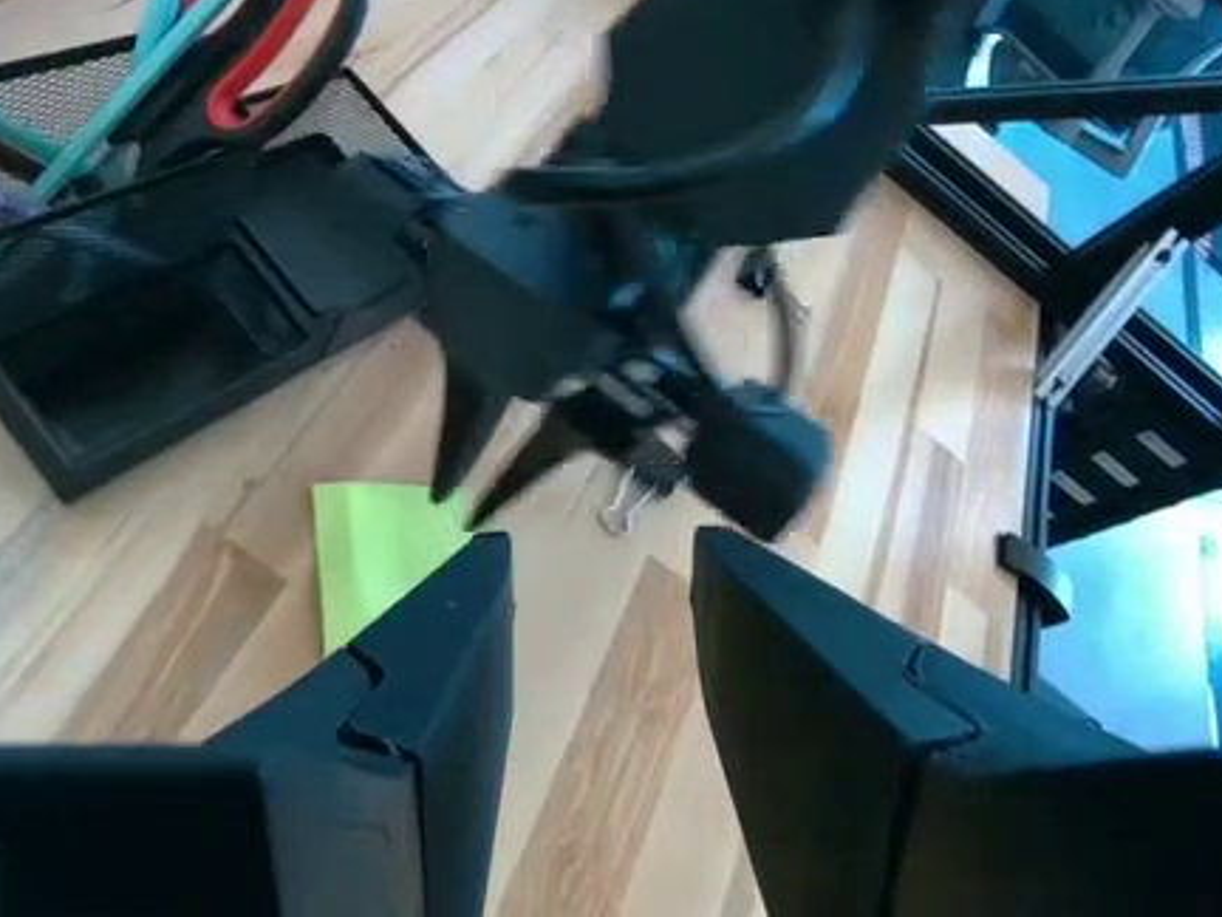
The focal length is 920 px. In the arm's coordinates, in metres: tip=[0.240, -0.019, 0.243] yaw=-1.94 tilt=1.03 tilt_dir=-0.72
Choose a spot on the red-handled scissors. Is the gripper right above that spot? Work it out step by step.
Red-handled scissors: pixel (278, 15)
Where the gripper would land: (166, 848)
Error right in the picture ≈ -0.042 m (measured in the arm's xy plane; from this camera angle, the point appears right of the landing spot)
Error up in the picture ≈ 0.224 m
Picture right, in the arm's axes = (cos(yaw), sin(yaw)) = (cos(-1.94), sin(-1.94)) = (-0.361, -0.933)
Picture up, in the arm's axes = (-sin(yaw), cos(yaw)) = (0.933, -0.361)
Move = error right · picture right + error up · picture up = -0.042 · (-0.361, -0.933) + 0.224 · (0.933, -0.361) = (0.224, -0.042) m
Target = tip + move = (0.240, -0.019) + (0.224, -0.042) = (0.464, -0.061) m
Length of the move = √(0.224² + (-0.042)²) = 0.228 m
Lined up (within 0.02 m)? 0.228 ≥ 0.02, so no
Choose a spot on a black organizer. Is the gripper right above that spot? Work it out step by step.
Black organizer: pixel (154, 270)
Where the gripper would land: (166, 848)
Error right in the picture ≈ -0.053 m
Error up in the picture ≈ 0.194 m
Picture right, in the arm's axes = (cos(yaw), sin(yaw)) = (cos(-1.94), sin(-1.94)) = (-0.361, -0.933)
Picture up, in the arm's axes = (-sin(yaw), cos(yaw)) = (0.933, -0.361)
Move = error right · picture right + error up · picture up = -0.053 · (-0.361, -0.933) + 0.194 · (0.933, -0.361) = (0.200, -0.021) m
Target = tip + move = (0.240, -0.019) + (0.200, -0.021) = (0.440, -0.040) m
Length of the move = √(0.200² + (-0.021)²) = 0.201 m
Lined up (within 0.02 m)? 0.201 ≥ 0.02, so no
